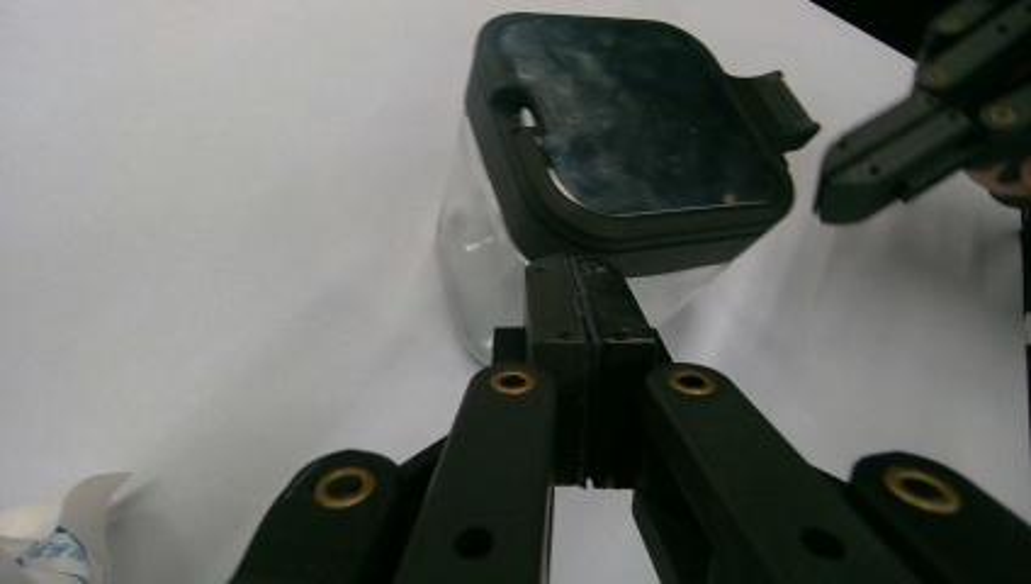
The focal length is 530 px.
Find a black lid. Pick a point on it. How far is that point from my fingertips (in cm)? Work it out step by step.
Where the fingertips would meet: at (562, 301), depth ≈ 11.2 cm
Black lid: at (631, 139), depth ≈ 12.8 cm
Forward = object depth - fingertip depth = 12.8 - 11.2 = 1.6 cm
Right of the fingertips ≈ 1.8 cm
Down from the fingertips ≈ -3.9 cm
Distance = √(forward² + right² + down²) = √(1.6² + 1.8² + (-3.9)²) = 4.6 cm
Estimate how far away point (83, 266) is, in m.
0.162
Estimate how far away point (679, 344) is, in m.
0.206
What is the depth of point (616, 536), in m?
0.163
